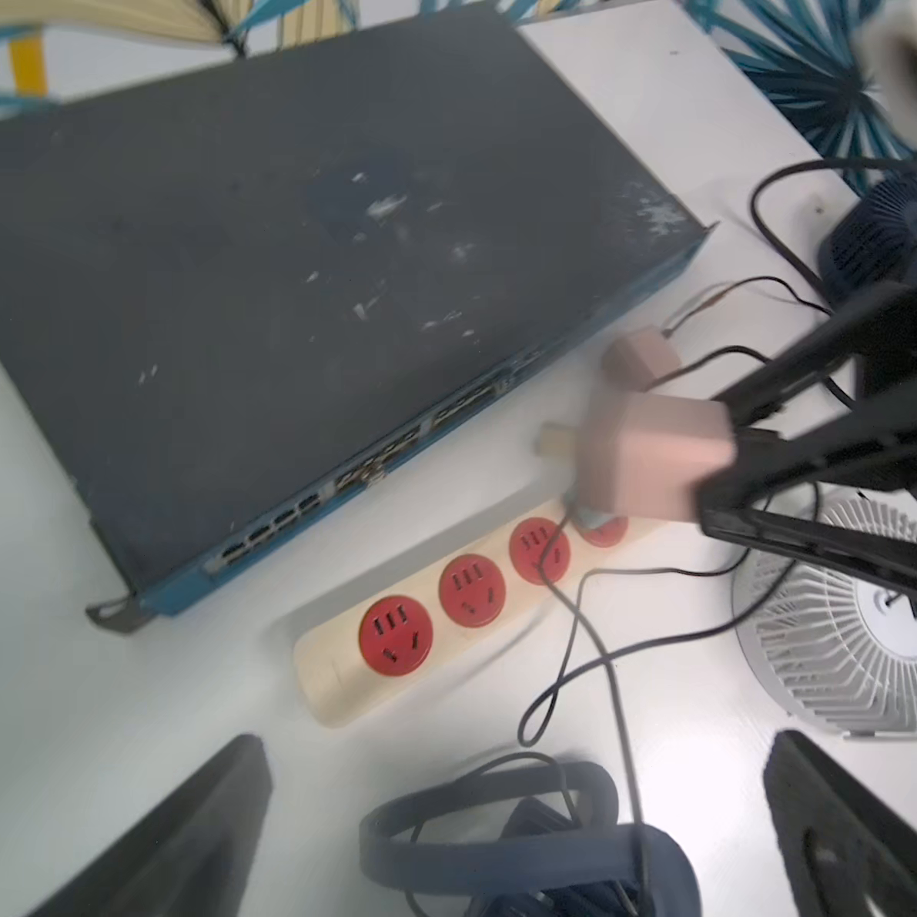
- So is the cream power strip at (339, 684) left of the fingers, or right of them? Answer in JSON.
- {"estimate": "left"}
